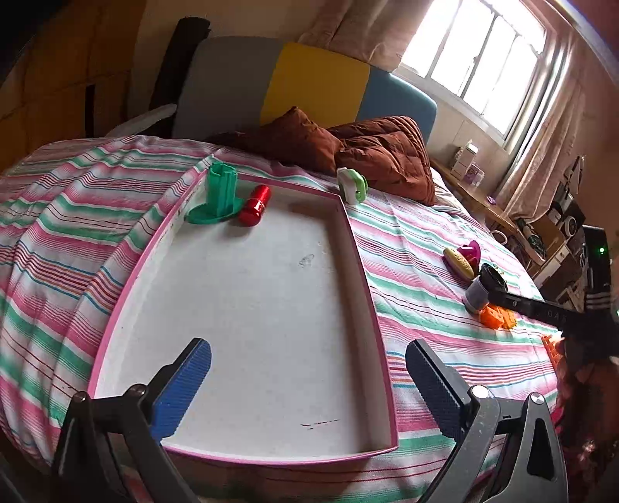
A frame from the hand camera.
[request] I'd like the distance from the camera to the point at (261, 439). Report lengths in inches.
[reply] 4.7
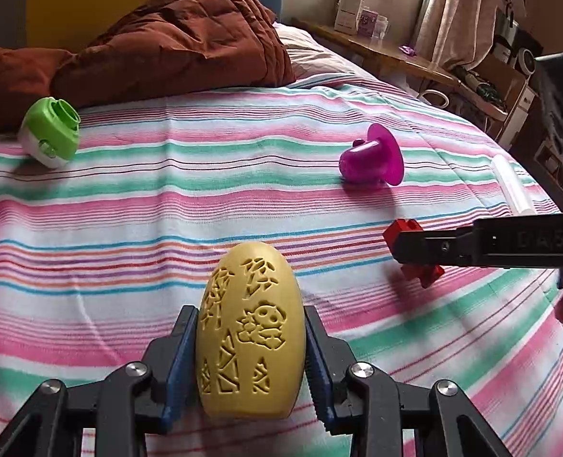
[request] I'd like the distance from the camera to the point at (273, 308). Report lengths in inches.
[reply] 3.8
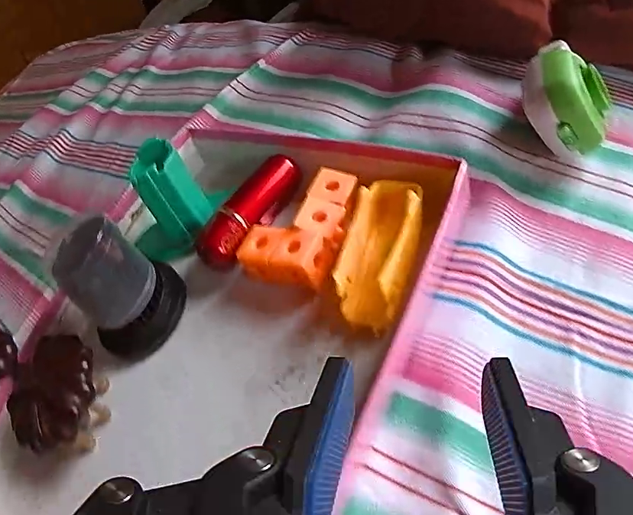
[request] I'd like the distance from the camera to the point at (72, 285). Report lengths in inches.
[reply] 7.9
